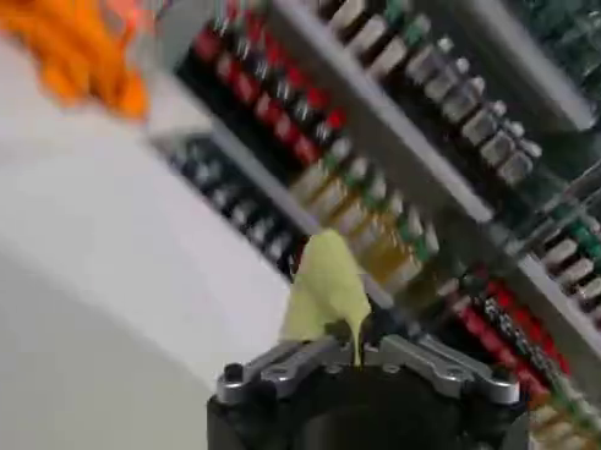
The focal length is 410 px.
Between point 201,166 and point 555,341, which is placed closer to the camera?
point 201,166

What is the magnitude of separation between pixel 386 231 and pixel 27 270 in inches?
35.89

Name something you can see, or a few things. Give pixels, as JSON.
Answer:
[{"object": "green cloth", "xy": [327, 294]}]

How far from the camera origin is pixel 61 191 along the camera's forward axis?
39.4cm

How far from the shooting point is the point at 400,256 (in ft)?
3.669

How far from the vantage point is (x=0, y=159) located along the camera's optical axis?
367 mm

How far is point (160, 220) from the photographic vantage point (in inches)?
18.79

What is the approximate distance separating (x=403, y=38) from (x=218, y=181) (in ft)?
2.102

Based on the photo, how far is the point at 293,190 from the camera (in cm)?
111.3

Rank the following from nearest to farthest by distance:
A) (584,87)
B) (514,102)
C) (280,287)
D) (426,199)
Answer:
(280,287) → (584,87) → (514,102) → (426,199)

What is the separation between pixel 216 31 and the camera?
1041mm

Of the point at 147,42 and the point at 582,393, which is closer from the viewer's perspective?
the point at 147,42

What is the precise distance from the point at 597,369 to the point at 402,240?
103.3 centimetres

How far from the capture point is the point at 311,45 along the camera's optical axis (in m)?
1.280

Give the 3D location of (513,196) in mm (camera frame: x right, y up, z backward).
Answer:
(570, 77, -1039)

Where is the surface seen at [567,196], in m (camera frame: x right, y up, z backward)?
(0.625, 0.068, -0.897)

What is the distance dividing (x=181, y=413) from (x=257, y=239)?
0.837 metres

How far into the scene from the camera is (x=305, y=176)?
1.094m
